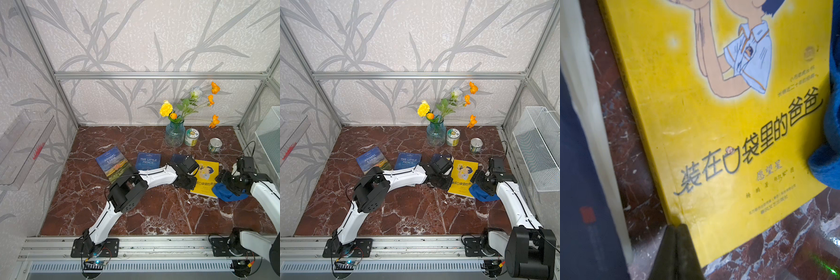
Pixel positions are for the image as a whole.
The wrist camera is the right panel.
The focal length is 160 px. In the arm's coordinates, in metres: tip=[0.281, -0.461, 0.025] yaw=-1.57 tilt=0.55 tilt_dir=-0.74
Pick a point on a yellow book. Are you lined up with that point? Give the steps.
Yellow book: at (695, 123)
Where the gripper would land: (675, 230)
Offset right in the picture ≈ 0.012 m
Offset up in the picture ≈ 0.060 m
Picture right, in the arm's axes = (cos(yaw), sin(yaw)) = (cos(-1.57), sin(-1.57)) = (0.001, -1.000)
Picture up, in the arm's axes = (-sin(yaw), cos(yaw)) = (1.000, 0.001)
Move = offset right × picture right + offset up × picture up = 0.012 × (0.001, -1.000) + 0.060 × (1.000, 0.001) = (0.060, -0.012) m
New position = tip + move = (0.281, -0.461) + (0.060, -0.012) = (0.341, -0.473) m
Distance to move = √(0.060² + (-0.012)²) = 0.061 m
Lined up (within 0.02 m)? 0.061 ≥ 0.02, so no
